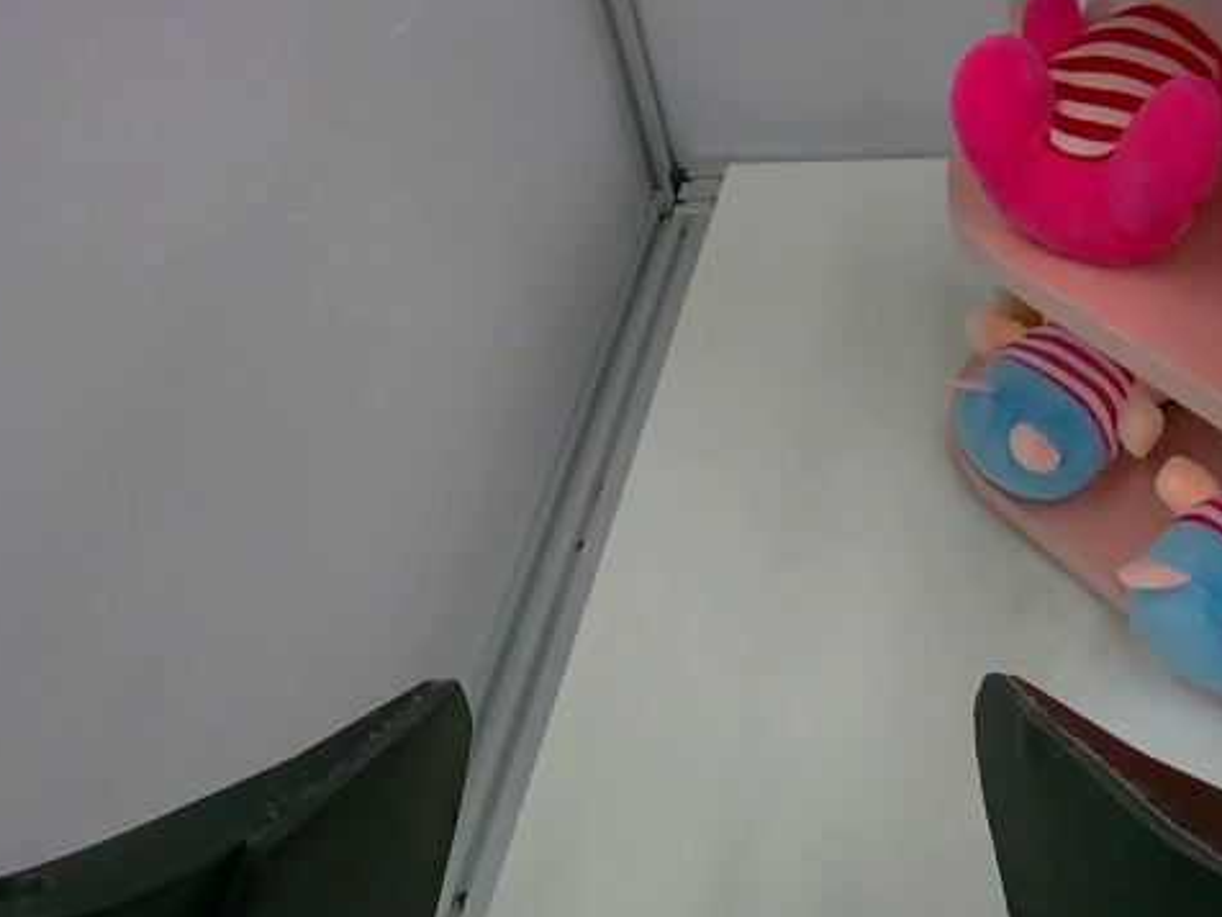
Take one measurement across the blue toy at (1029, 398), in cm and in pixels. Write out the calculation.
Physical size ~ 8.5 cm
Endpoints: (988, 357), (1100, 469)
Apparent size = sqrt((1100 - 988)**2 + (469 - 357)**2) = 158 px
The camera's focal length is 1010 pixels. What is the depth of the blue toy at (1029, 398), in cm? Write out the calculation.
Depth = focal length * physical size / apparent size = 1010 * 8.5 / 158 = 54.3 cm
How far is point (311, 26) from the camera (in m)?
0.46
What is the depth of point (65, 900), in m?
0.07
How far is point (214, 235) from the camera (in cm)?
41.5
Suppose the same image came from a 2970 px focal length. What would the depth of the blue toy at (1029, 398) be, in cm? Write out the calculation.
Depth = focal length * physical size / apparent size = 2970 * 8.5 / 158 = 159.8 cm
